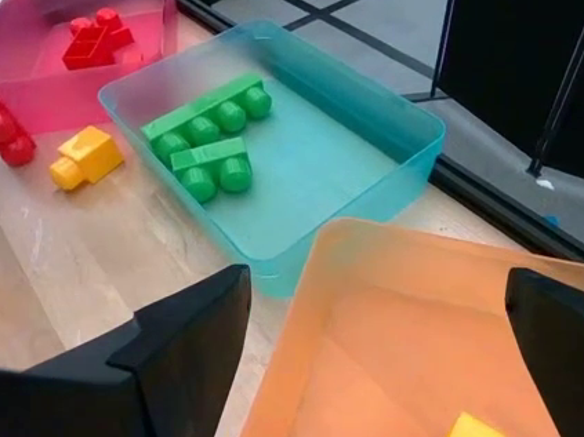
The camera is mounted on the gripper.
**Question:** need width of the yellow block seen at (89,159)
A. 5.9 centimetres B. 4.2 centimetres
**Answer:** B

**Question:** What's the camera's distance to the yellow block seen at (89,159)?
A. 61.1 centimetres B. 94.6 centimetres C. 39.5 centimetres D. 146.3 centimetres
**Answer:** C

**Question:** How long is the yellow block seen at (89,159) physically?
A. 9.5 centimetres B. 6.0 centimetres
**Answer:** B

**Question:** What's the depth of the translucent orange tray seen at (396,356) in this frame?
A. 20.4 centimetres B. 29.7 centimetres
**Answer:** B

